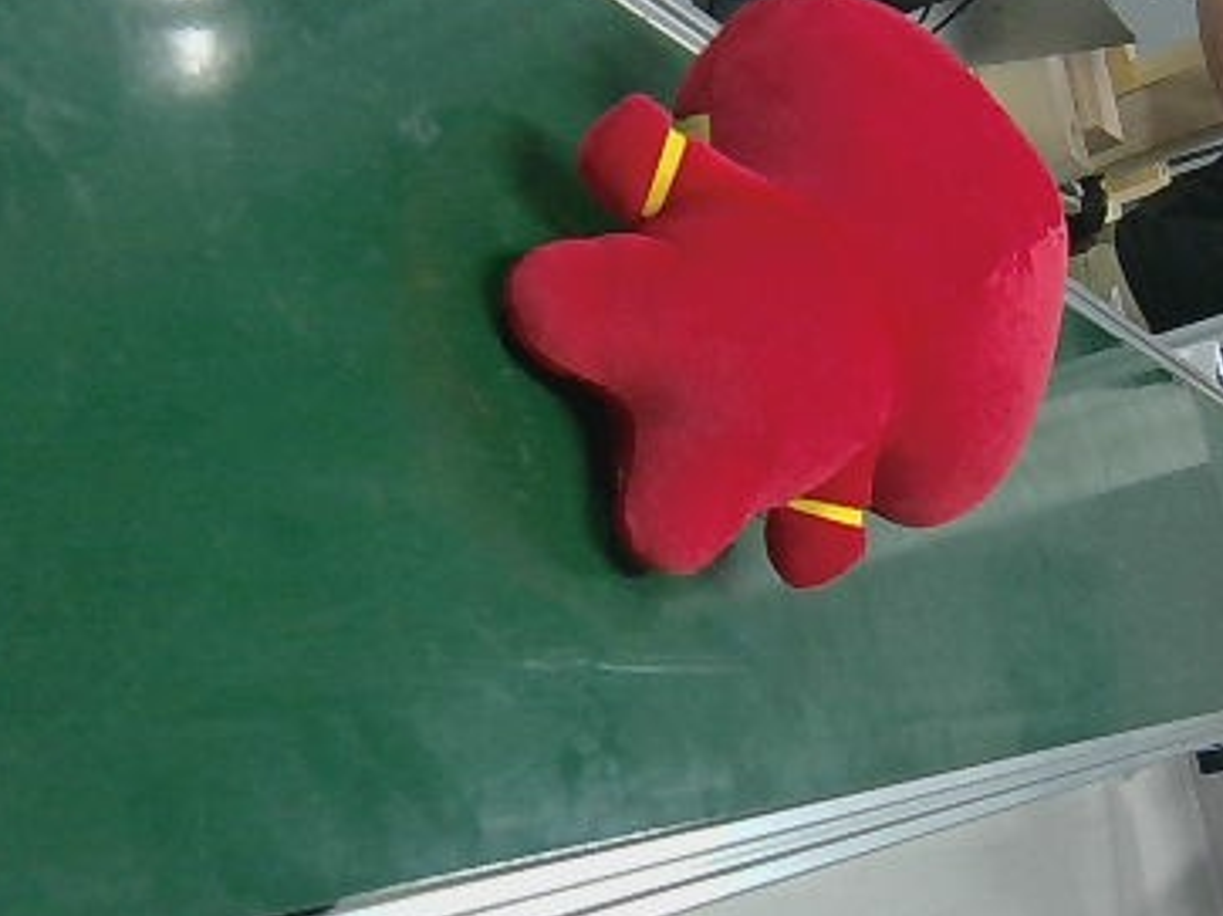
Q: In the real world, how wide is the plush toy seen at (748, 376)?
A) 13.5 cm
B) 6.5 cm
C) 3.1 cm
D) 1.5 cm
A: A) 13.5 cm
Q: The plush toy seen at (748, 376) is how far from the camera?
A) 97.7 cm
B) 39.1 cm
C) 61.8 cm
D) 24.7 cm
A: B) 39.1 cm
